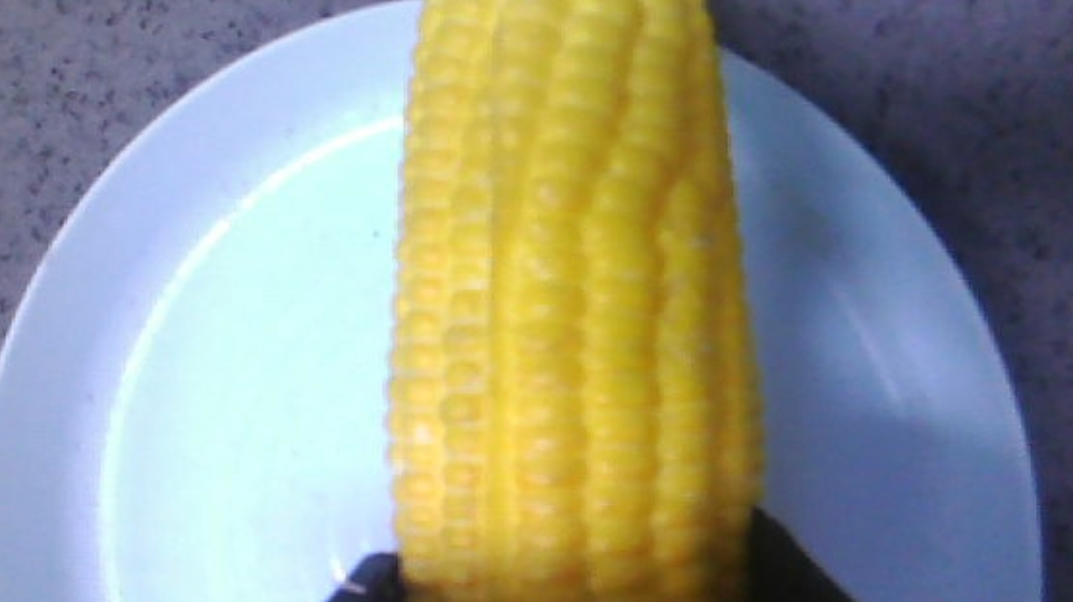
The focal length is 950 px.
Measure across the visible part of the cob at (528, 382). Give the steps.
Actual size ≈ 4.4 cm
Edge pixels: (391, 385), (758, 379)
Size in the image = √((758 − 391)² + (385 − 379)²) = 367 px
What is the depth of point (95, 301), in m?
0.18
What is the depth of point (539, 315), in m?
0.10
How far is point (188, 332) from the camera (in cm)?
18.9
